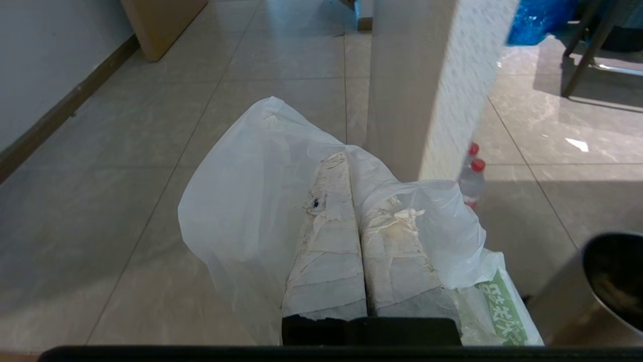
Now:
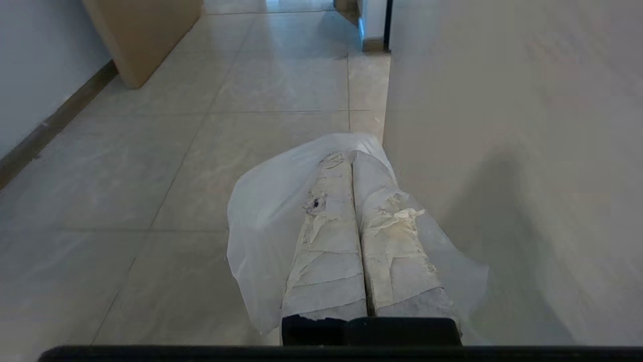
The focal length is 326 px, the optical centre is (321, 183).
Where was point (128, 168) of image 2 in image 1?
[154, 123]
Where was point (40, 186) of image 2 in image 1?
[79, 137]
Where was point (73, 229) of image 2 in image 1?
[111, 167]
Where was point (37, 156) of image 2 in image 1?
[73, 115]
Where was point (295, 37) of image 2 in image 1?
[296, 20]
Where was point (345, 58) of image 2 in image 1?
[342, 36]
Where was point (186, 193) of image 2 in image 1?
[205, 141]
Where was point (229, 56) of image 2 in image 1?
[237, 35]
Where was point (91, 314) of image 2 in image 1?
[133, 225]
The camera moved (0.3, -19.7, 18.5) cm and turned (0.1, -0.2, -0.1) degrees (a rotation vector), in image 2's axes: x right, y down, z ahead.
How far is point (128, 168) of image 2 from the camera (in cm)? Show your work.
In image 1: (154, 123)
Lens distortion: small
Corrected for the turn = (154, 123) rotated by (-0.1, 0.2, 0.1) degrees = (156, 123)
Disparity in y = 123 - 168 = -45 px
Pixels from centre = 123 - 183 = -60 px
Depth = (focal length · move down - pixels from centre · move ahead) / disparity = (326 · (-19.7) - (-60) · 18.5) / (-45) = (-6422.2 - (-1110)) / (-45) = -5312.2 / (-45) = 118.0 cm
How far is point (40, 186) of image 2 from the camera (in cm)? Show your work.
In image 1: (79, 137)
Lens distortion: small
Corrected for the turn = (79, 137) rotated by (-0.1, 0.2, 0.1) degrees = (81, 137)
Disparity in y = 137 - 186 = -49 px
Pixels from centre = 137 - 183 = -46 px
Depth = (focal length · move down - pixels from centre · move ahead) / disparity = (326 · (-19.7) - (-46) · 18.5) / (-49) = (-6422.2 - (-851)) / (-49) = -5571.2 / (-49) = 113.7 cm
